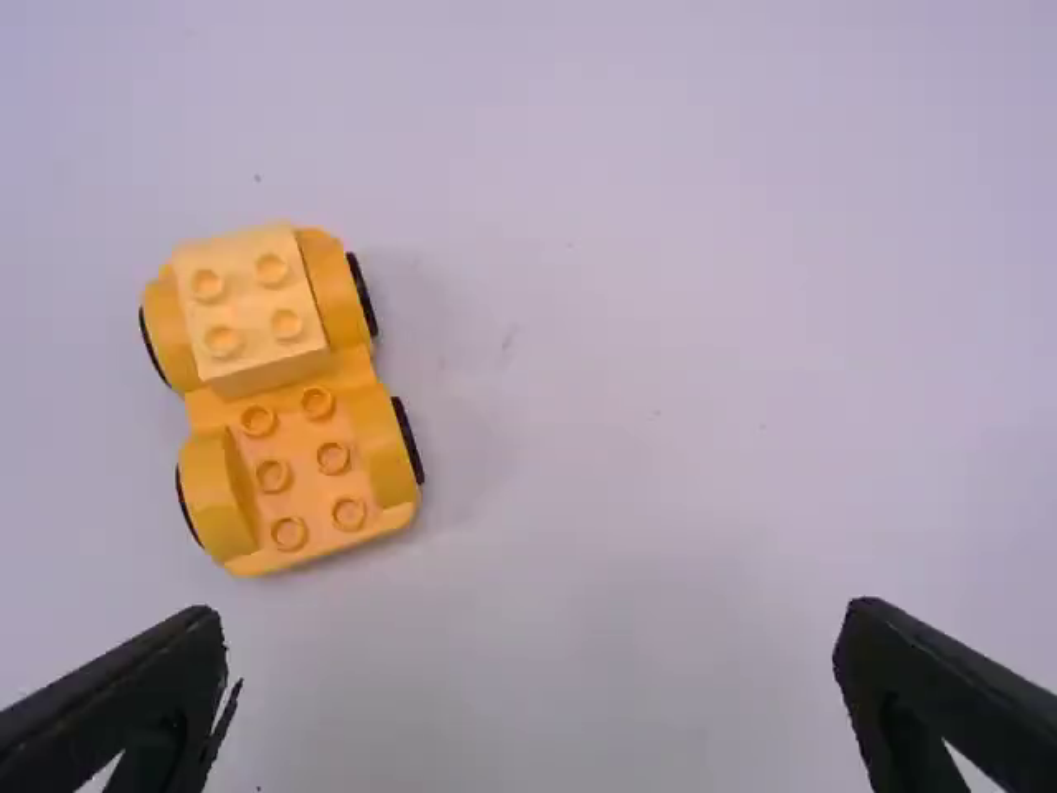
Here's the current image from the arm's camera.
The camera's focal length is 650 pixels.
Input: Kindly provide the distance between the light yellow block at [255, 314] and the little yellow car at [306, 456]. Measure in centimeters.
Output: 3.9
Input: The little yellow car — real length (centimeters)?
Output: 8.9
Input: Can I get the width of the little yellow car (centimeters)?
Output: 5.1
